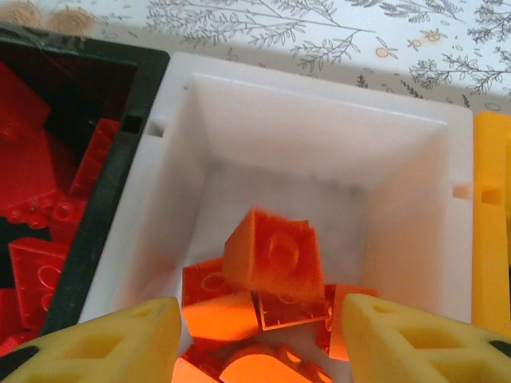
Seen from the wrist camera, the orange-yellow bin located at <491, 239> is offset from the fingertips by 8 cm right.
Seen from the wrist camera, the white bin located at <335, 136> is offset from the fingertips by 3 cm right.
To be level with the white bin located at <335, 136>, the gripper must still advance 7 cm.
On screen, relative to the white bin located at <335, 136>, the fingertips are lower.
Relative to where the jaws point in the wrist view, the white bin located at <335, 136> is 3 cm up.
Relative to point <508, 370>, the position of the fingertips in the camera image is higher.
